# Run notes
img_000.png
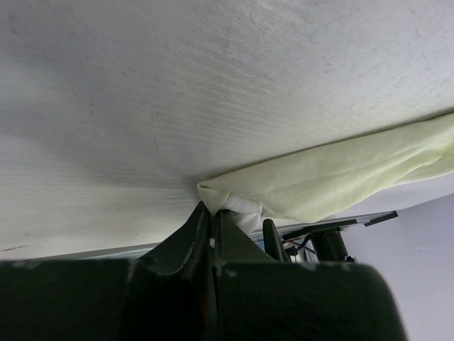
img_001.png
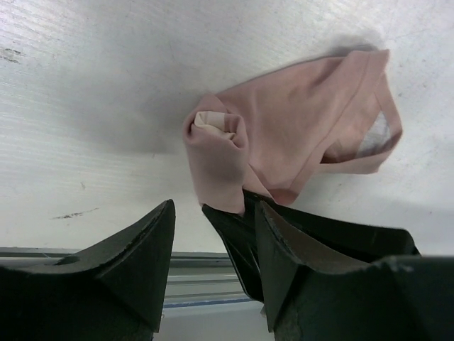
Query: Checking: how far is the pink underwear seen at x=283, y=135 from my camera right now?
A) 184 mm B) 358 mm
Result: A) 184 mm
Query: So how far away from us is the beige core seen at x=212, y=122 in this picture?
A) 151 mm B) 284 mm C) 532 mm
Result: A) 151 mm
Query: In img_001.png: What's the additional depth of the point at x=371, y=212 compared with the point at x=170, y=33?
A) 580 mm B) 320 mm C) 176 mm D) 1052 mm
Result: C) 176 mm
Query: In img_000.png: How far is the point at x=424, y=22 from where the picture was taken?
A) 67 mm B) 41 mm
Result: A) 67 mm
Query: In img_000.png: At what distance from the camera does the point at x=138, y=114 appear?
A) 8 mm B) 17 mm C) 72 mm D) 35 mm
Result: C) 72 mm
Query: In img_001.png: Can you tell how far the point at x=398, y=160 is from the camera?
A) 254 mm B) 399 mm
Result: A) 254 mm
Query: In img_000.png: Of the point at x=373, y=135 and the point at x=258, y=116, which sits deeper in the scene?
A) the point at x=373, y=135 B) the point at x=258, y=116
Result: A) the point at x=373, y=135
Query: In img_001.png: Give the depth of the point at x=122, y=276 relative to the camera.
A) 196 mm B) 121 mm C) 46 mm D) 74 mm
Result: D) 74 mm
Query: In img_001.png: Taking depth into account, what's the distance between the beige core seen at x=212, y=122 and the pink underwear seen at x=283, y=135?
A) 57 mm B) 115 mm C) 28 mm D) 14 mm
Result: A) 57 mm
